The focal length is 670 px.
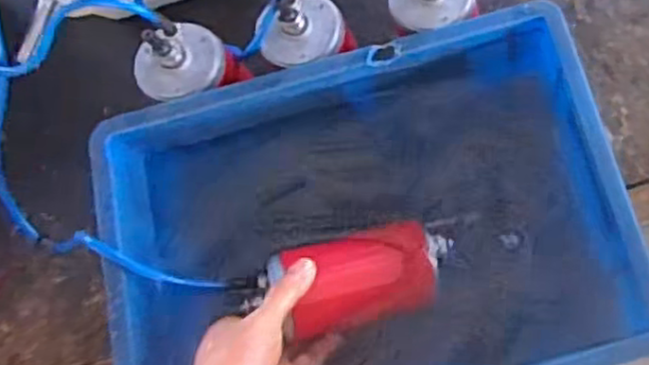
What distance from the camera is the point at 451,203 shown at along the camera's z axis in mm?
587

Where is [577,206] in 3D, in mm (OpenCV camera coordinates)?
(213, 22, 540)

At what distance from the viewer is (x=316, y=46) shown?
0.590m

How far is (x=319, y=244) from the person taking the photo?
59.0 cm

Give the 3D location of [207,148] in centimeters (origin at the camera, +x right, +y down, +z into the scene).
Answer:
(-9.0, -3.0, 60.3)

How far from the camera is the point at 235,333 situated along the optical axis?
0.530 m

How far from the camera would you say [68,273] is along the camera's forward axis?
734mm

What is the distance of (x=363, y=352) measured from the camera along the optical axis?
565 mm

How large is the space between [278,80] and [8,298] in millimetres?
359

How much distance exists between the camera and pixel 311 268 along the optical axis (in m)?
0.564

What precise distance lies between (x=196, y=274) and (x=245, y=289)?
0.136 feet

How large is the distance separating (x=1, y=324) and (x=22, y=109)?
21.2 cm

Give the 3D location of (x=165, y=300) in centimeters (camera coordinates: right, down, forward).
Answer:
(-11.9, 9.2, 59.8)

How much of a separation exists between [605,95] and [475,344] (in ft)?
0.954

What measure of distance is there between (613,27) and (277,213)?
387mm

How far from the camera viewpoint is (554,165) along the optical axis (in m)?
0.556

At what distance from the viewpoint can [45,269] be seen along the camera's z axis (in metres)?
0.749
